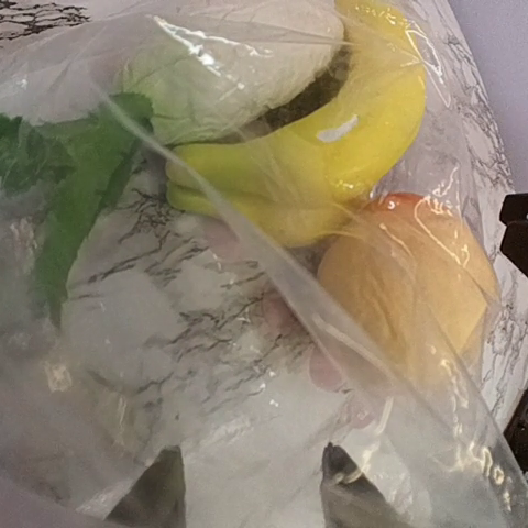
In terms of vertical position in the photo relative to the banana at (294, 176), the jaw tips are further down.
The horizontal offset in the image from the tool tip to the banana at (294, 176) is 1.3 cm to the right.
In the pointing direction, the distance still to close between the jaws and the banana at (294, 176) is 5.0 cm.
